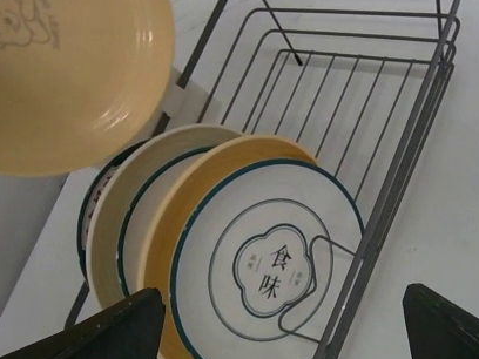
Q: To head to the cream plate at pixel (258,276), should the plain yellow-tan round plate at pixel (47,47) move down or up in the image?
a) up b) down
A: b
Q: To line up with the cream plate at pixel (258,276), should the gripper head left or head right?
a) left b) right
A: a
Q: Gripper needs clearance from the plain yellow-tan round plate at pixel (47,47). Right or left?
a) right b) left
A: a
